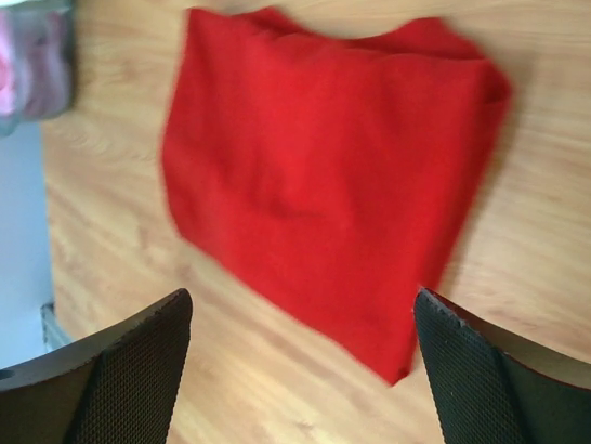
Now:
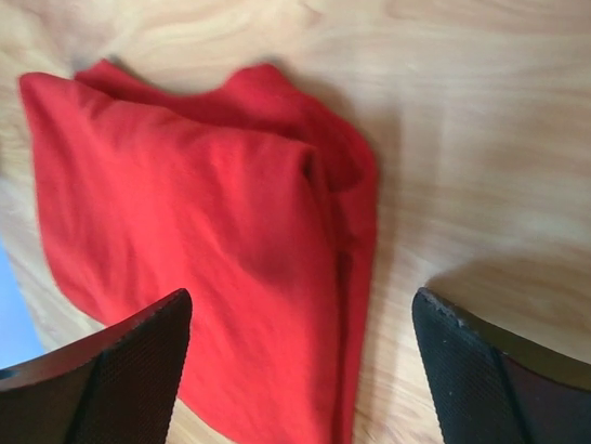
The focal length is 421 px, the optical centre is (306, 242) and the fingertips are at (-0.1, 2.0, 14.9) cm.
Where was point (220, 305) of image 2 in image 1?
[354, 194]
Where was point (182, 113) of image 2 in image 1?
[356, 45]
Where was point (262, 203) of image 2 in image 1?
[432, 105]
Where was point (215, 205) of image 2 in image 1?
[387, 108]
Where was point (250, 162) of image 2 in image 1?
[429, 74]
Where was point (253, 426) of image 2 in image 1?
[345, 305]
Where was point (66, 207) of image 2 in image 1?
[199, 118]
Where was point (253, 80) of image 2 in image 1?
[424, 28]
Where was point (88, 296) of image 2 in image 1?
[189, 200]
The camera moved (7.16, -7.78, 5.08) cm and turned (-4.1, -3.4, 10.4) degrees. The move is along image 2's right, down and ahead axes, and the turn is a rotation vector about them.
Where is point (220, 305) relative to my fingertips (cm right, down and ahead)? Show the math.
Same point in image 1: (354, 194)
Lens distortion: small
With the camera's turn undone = (354, 194) rotated by (4.1, 3.4, -10.4) degrees = (368, 152)
Disparity in y = 152 - 305 = -153 px
Pixels from centre = 152 - 242 = -90 px
Depth = (focal length × move down - pixels from centre × move ahead) / disparity = (421 × (-7.78) - (-90) × 5.08) / (-153) = (-3275.38 - (-457.2)) / (-153) = -2818.18 / (-153) = 18.4 cm
Right of the camera = (x - centre x) × depth / focal length = (220 - 306) × 18.4 / 421 = -3.8 cm
Down from the camera = (y - centre y) × depth / focal length = (305 - 242) × 18.4 / 421 = 2.8 cm
From the fingertips = (right, down, depth) - fingertips = (-3.8, 2.8, 18.4) - (-0.1, 2.0, 14.9) = (-3.7, 0.8, 3.5) cm
Would closing now pinch that exact spot? no
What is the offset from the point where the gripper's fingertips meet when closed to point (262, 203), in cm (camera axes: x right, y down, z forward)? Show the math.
Same point in image 1: (432, 105)
Lens distortion: small
With the camera's turn undone = (432, 105) rotated by (4.1, 3.4, -10.4) degrees = (433, 44)
Disparity in x = 433 - 262 = 171 px
Pixels from centre = 433 - 306 = 127 px
Depth = (focal length × move right - pixels from centre × move ahead) / disparity = (421 × 7.16 - 127 × 5.08) / 171 = (3014.36 - 645.16) / 171 = 2369.2 / 171 = 13.9 cm
Right of the camera = (x - centre x) × depth / focal length = (262 - 306) × 13.9 / 421 = -1.5 cm
Down from the camera = (y - centre y) × depth / focal length = (203 - 242) × 13.9 / 421 = -1.3 cm
From the fingertips = (right, down, depth) - fingertips = (-1.5, -1.3, 13.9) - (-0.1, 2.0, 14.9) = (-1.4, -3.3, -1.0) cm
Would closing now pinch that exact spot? no
